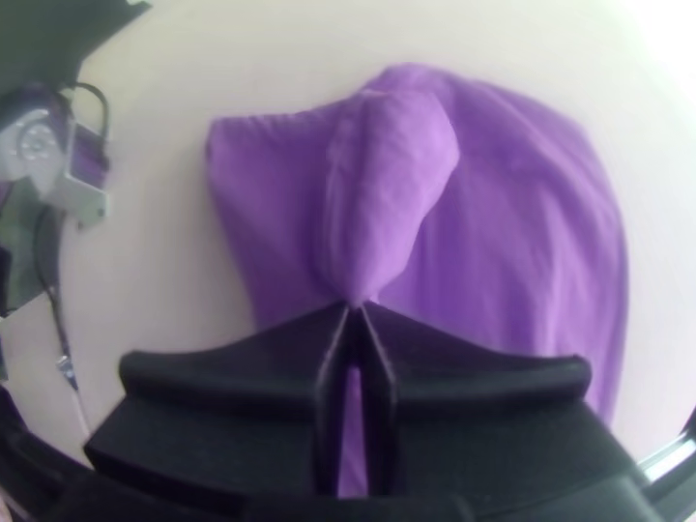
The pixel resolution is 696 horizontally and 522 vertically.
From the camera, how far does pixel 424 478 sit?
0.031 meters

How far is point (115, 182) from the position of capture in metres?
0.259

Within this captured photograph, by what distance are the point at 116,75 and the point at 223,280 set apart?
0.320 metres

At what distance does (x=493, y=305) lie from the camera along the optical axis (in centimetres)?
15.6

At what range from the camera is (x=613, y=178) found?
0.589 feet

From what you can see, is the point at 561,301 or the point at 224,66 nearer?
the point at 561,301

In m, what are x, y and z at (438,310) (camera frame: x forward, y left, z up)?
(0.166, -0.046, -0.026)

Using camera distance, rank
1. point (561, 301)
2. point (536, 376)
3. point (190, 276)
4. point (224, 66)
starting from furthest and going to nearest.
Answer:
point (224, 66) → point (190, 276) → point (561, 301) → point (536, 376)

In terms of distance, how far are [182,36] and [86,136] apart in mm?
155

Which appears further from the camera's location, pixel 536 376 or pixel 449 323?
pixel 449 323

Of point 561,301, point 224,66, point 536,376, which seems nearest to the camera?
point 536,376

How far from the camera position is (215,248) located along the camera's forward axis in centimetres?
22.7

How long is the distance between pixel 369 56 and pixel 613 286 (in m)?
0.242

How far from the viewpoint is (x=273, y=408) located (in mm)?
40

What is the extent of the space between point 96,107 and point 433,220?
41.1 cm

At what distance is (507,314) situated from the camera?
0.153 meters

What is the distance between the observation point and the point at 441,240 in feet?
0.552

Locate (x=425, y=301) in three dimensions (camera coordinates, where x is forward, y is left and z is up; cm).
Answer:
(16.7, -4.0, -2.1)

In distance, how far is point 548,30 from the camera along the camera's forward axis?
0.657ft

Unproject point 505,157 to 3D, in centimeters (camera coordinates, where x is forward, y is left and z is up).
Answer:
(16.5, -8.8, 5.7)

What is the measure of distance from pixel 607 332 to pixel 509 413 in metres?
0.179

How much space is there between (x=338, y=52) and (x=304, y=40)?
0.039m

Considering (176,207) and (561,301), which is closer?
(561,301)
